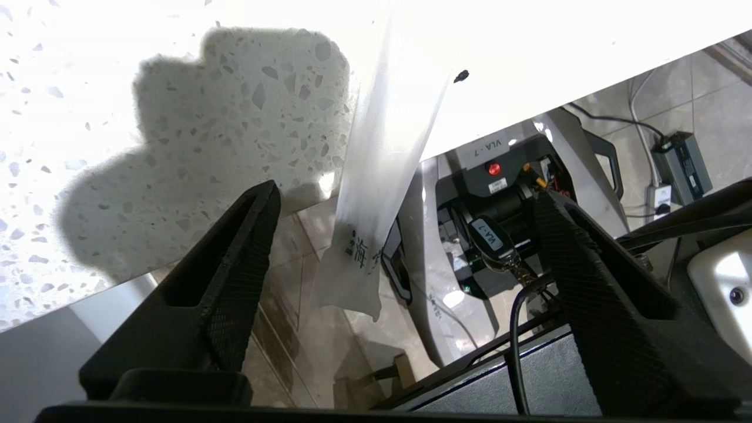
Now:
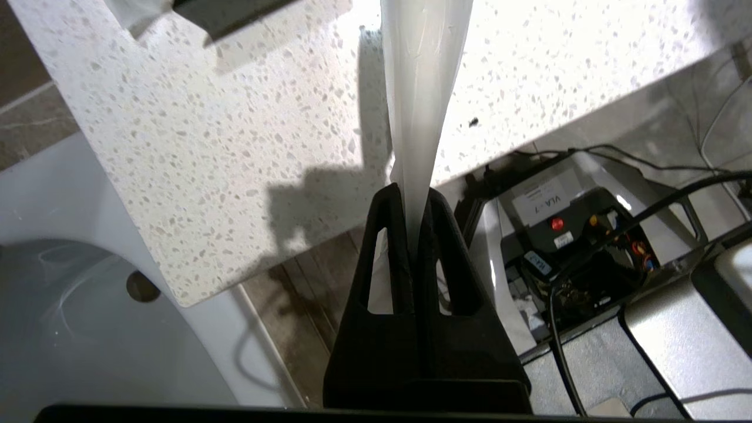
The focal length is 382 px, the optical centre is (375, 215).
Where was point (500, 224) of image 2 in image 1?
[438, 165]
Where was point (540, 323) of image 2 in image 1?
[464, 264]
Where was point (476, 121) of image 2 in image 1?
[466, 73]
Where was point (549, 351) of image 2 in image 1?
[503, 363]
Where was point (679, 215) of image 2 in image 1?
[604, 166]
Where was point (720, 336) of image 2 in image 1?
hidden
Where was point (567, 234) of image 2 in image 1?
[502, 180]
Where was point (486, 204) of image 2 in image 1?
hidden
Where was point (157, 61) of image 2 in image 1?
out of view
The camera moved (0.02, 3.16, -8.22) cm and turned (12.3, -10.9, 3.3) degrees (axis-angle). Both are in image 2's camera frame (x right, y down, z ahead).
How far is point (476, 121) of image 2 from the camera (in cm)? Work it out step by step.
Match in image 1: (466, 73)
Lens distortion: small
Without the rotation = (466, 73) rotated by (-12.3, 10.9, -3.3) degrees = (534, 148)
Disparity in x = 534 - 476 = 58 px
Pixels from centre = 534 - 375 = 159 px
Depth = (focal length * move right - pixels from centre * move ahead) / disparity = (382 * 0.02 - 159 * (-8.22)) / 58 = (7.64 - (-1306.98)) / 58 = 1314.62 / 58 = 22.7 cm
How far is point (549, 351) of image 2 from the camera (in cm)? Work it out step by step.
Match in image 1: (503, 363)
Lens distortion: small
Without the rotation = (503, 363) rotated by (-12.3, 10.9, -3.3) degrees = (627, 477)
Disparity in y = 477 - 351 = 126 px
Pixels from centre = 477 - 215 = 262 px
Depth = (focal length * move down - pixels from centre * move ahead) / disparity = (382 * 3.16 - 262 * (-8.22)) / 126 = (1207.12 - (-2153.64)) / 126 = 3360.76 / 126 = 26.7 cm
